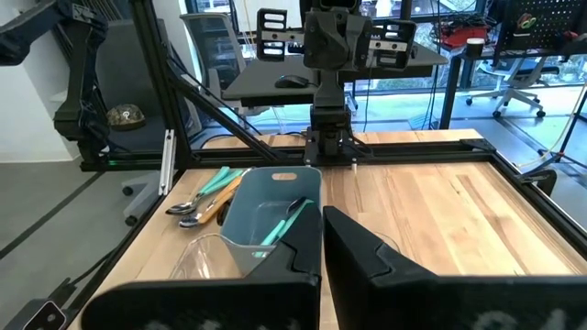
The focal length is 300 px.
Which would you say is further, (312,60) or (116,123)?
(116,123)

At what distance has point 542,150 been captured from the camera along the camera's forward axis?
7.704 ft

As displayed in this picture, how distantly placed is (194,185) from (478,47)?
2.17 meters

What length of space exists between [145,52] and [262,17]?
39.1 centimetres

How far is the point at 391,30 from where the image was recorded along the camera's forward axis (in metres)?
0.35

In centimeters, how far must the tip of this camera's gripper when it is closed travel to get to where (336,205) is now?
48.1

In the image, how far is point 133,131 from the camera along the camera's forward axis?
180.0 centimetres

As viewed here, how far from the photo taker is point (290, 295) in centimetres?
3.4

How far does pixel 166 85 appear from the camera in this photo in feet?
2.09

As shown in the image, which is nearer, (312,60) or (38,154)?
(312,60)

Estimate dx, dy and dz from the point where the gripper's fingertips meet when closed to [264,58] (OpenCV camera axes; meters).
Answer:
(-0.052, -0.145, 0.244)

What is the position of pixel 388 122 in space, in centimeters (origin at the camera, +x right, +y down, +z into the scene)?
(87.7, -41.7, 292.3)

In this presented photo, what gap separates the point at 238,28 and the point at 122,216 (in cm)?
205.0

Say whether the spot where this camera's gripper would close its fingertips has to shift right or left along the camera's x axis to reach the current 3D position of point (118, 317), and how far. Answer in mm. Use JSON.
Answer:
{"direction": "left", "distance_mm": 32}

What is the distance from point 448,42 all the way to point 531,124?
4.113 feet

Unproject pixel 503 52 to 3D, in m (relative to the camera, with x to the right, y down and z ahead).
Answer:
(1.355, -0.745, 1.954)

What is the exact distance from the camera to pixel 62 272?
5.176 ft

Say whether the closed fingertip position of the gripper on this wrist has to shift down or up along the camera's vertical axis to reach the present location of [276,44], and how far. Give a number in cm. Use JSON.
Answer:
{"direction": "up", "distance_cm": 15.9}

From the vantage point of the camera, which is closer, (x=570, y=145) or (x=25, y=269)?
(x=25, y=269)

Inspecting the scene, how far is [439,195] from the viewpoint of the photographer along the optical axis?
0.58m

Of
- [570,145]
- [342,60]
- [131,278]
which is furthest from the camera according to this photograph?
[570,145]

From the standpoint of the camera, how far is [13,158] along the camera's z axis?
2.70m

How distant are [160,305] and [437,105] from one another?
3.38 meters

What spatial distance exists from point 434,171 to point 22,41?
2.803 feet

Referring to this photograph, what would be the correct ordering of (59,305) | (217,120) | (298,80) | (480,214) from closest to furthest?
(59,305) < (480,214) < (217,120) < (298,80)

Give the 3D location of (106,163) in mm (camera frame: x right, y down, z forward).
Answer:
(-500, -3, 764)

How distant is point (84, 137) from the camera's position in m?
0.71
